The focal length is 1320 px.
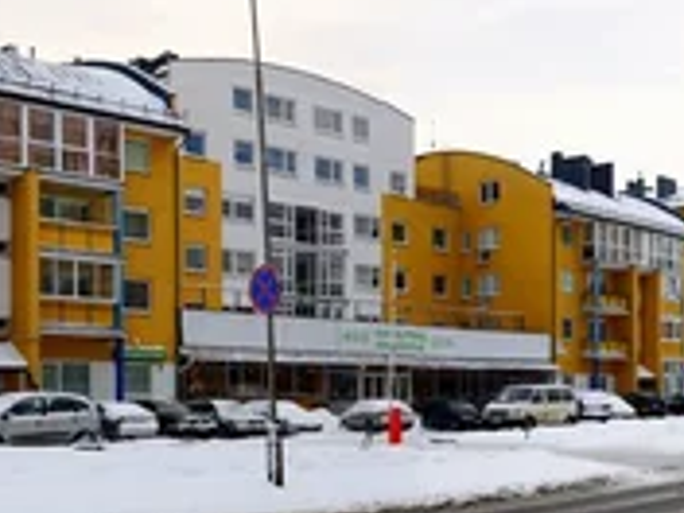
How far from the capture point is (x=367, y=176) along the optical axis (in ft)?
220

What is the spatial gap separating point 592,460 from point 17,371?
23374 millimetres

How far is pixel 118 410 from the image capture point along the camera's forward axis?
125 ft

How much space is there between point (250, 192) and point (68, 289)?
14776mm

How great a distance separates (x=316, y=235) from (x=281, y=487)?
144 ft

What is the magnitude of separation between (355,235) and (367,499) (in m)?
46.4

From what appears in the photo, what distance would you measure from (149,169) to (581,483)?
31.6 metres

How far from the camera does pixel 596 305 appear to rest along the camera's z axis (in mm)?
74828

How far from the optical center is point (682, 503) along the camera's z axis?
19005 mm

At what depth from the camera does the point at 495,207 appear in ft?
244

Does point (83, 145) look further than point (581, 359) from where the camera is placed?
No

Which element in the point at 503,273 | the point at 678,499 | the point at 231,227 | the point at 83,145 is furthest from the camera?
the point at 503,273

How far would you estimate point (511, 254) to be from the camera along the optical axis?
241 ft

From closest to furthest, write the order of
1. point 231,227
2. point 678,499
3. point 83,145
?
point 678,499
point 83,145
point 231,227

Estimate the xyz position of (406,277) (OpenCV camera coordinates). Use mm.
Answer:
(3564, 1164, 71324)

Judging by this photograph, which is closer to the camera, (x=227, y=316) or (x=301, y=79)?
(x=227, y=316)

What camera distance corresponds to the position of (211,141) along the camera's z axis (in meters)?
59.6

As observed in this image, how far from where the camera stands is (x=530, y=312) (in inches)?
2852

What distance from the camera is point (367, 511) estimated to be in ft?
62.6

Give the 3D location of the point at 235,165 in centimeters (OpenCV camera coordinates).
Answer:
(-467, -408, 6019)

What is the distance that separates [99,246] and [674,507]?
106 ft

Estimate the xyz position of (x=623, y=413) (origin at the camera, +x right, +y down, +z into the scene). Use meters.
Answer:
(12.08, 6.73, 55.35)
